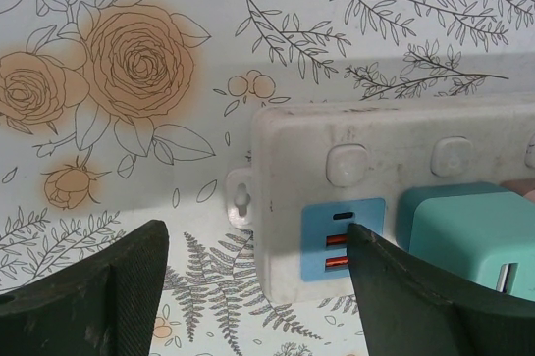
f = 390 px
To place the socket strip at (327,153) at the teal plug at (479,231), the robot would have to move it horizontally to the right in the image.
the on-screen vertical direction for getting the socket strip at (327,153) to the teal plug at (479,231) is down
